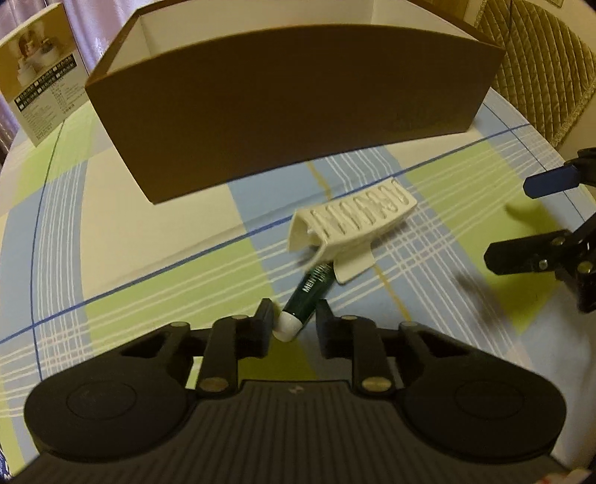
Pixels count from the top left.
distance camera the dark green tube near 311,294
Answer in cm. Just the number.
16.5
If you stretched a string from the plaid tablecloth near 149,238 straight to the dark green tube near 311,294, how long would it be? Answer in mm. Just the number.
130
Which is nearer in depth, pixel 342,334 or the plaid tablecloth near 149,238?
pixel 342,334
